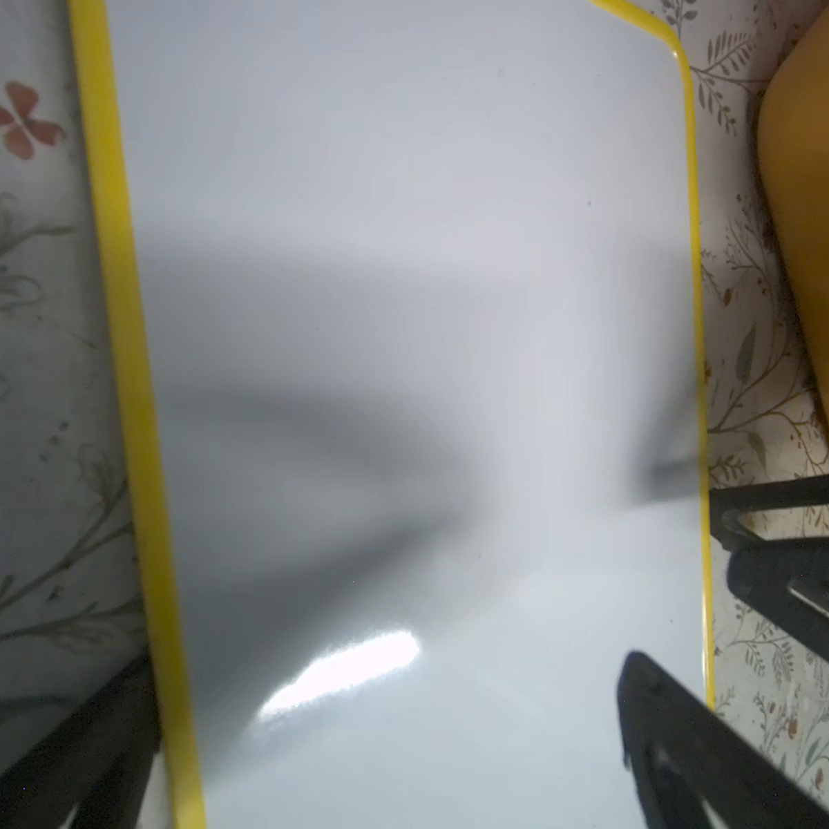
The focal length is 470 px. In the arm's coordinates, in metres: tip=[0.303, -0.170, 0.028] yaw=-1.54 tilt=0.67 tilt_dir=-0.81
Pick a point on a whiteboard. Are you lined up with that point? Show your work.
Whiteboard: pixel (393, 191)
Spot straight below the gripper: (335, 625)
Error right in the picture ≈ 0.014 m
Error up in the picture ≈ 0.101 m
Picture right, in the arm's axes = (cos(yaw), sin(yaw)) = (cos(-1.54), sin(-1.54)) = (0.031, -1.000)
Picture up, in the arm's axes = (-sin(yaw), cos(yaw)) = (1.000, 0.031)
Move = error right · picture right + error up · picture up = 0.014 · (0.031, -1.000) + 0.101 · (1.000, 0.031) = (0.101, -0.011) m
Target = tip + move = (0.303, -0.170) + (0.101, -0.011) = (0.404, -0.181) m
Distance to move = √(0.101² + (-0.011)²) = 0.102 m
Lined up (within 0.02 m)? 0.102 ≥ 0.02, so no
